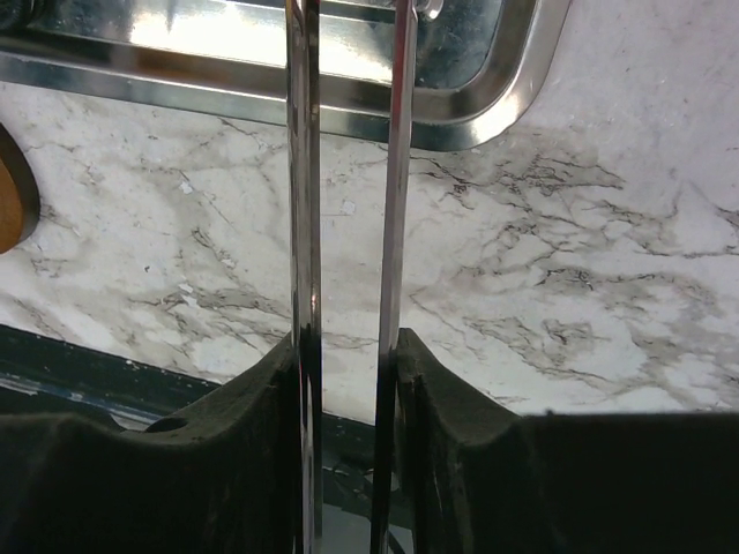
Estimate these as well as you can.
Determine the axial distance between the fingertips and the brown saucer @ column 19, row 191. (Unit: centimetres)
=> 10.3
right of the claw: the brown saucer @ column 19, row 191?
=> No.
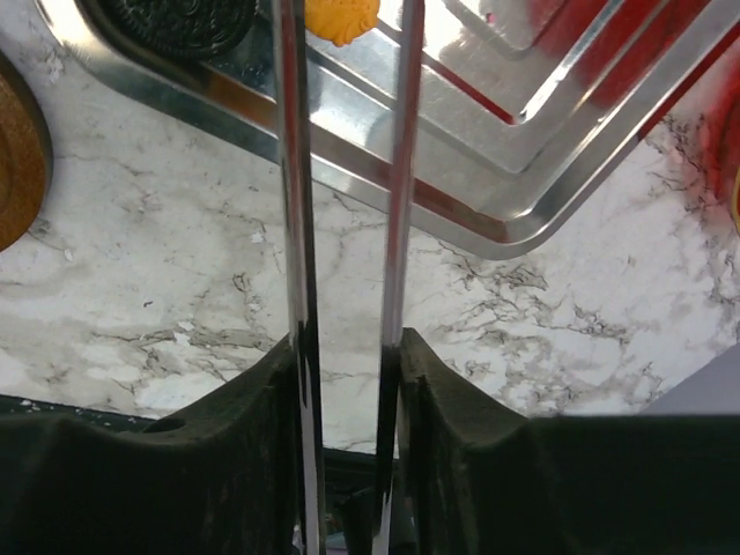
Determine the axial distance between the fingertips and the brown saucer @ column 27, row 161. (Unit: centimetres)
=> 5.7
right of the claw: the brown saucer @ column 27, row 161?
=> No.
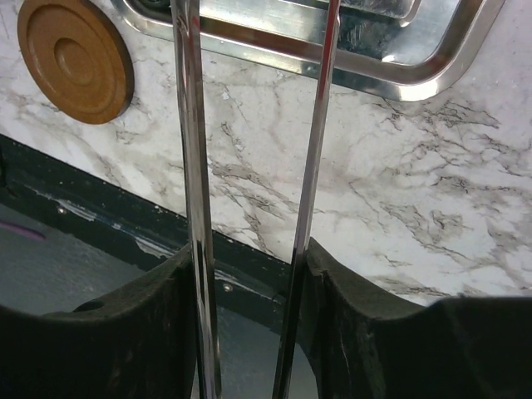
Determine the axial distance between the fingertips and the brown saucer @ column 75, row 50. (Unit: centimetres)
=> 20.1
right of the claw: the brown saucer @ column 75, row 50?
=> No.
